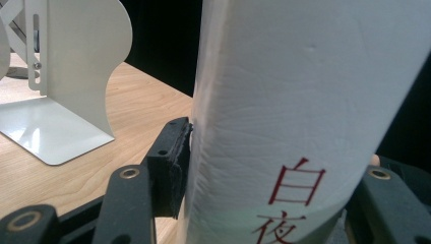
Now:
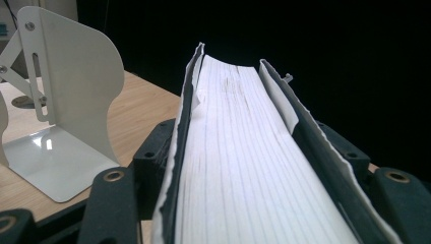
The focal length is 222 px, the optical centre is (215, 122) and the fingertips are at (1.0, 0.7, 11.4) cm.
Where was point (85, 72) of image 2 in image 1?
[89, 37]
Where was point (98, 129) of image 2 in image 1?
[94, 100]
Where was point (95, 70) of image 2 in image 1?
[99, 35]
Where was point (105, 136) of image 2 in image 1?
[101, 110]
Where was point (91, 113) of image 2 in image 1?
[90, 82]
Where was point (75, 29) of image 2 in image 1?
out of view
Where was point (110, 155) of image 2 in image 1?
[105, 128]
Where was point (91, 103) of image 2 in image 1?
[91, 71]
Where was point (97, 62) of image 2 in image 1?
[103, 26]
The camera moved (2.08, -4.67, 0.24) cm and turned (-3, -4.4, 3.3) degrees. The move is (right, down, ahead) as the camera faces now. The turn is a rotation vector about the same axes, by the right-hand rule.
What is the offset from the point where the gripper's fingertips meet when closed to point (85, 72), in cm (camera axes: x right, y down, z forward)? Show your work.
In image 1: (89, 37)
Lens distortion: small
Corrected for the turn = (89, 37) rotated by (3, 4.4, -3.3) degrees = (104, 34)
Disparity in y = 34 - 72 = -38 px
Pixels from centre = 34 - 122 = -88 px
Depth = (focal length · move down - pixels from centre · move ahead) / disparity = (222 · (-4.67) - (-88) · 0.24) / (-38) = (-1036.74 - (-21.12)) / (-38) = -1015.62 / (-38) = 26.7 cm
Right of the camera ≈ -15.8 cm
Down from the camera ≈ -6.1 cm
Offset = (right, down, depth) - fingertips = (-15.8, -6.1, 26.7) - (1.0, 0.7, 11.4) = (-16.8, -6.8, 15.3) cm
Would closing now pinch that exact spot? no
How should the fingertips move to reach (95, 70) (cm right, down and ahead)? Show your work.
In image 1: (99, 35)
Lens distortion: small
Corrected for the turn = (99, 35) rotated by (3, 4.4, -3.3) degrees = (113, 31)
Disparity in y = 31 - 70 = -39 px
Pixels from centre = 31 - 122 = -91 px
Depth = (focal length · move down - pixels from centre · move ahead) / disparity = (222 · (-4.67) - (-91) · 0.24) / (-39) = (-1036.74 - (-21.84)) / (-39) = -1014.9 / (-39) = 26.0 cm
Right of the camera ≈ -14.3 cm
Down from the camera ≈ -6.2 cm
Offset = (right, down, depth) - fingertips = (-14.3, -6.2, 26.0) - (1.0, 0.7, 11.4) = (-15.3, -6.9, 14.6) cm
Would closing now pinch that exact spot? no
